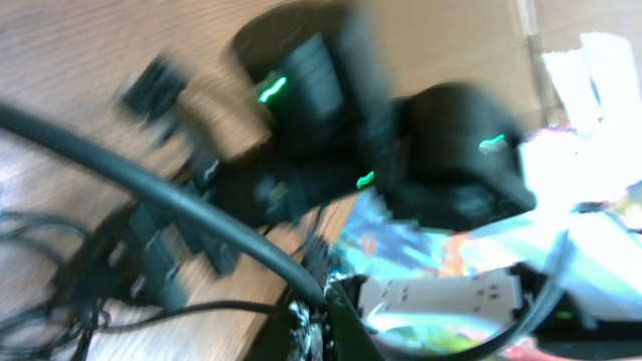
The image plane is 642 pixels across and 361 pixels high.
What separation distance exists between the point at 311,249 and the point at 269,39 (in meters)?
0.523

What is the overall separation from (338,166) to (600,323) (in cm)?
26.0

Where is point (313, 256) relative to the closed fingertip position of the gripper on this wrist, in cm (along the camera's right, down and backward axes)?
(-1.5, 10.8, -52.1)

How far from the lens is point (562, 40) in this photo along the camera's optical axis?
2.220 feet

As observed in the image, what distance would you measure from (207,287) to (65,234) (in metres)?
0.182

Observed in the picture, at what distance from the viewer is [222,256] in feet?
0.643

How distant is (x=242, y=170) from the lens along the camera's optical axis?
0.207m

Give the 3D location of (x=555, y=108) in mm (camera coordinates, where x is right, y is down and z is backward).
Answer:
(542, -168, -751)

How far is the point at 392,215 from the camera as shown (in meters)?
0.195

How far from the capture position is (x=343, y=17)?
0.146m

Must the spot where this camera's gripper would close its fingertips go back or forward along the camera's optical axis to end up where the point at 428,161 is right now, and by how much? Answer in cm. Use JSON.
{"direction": "forward", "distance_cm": 7.4}

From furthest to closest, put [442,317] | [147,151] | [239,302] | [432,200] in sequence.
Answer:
1. [239,302]
2. [147,151]
3. [442,317]
4. [432,200]

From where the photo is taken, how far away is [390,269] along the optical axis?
1.269 meters

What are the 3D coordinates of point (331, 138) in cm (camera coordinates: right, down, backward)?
(0.5, -2.3, -17.9)

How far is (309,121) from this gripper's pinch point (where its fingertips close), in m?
0.099

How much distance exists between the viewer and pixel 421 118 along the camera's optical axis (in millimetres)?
186

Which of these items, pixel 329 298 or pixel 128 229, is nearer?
pixel 329 298

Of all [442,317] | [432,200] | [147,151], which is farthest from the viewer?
[147,151]

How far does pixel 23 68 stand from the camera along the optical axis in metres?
0.323

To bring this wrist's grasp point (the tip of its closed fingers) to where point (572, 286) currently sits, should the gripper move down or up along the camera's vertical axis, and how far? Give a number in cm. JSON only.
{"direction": "down", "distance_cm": 4.8}

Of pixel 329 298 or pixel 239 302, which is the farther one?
pixel 239 302

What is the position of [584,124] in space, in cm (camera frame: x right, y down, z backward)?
(60.9, -13.1, -75.0)

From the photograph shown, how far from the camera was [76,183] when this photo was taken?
0.342 m

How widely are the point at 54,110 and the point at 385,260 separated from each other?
44.20 inches

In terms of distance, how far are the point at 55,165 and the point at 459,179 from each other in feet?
1.247

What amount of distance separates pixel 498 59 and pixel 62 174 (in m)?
0.825

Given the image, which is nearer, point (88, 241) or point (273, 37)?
point (273, 37)
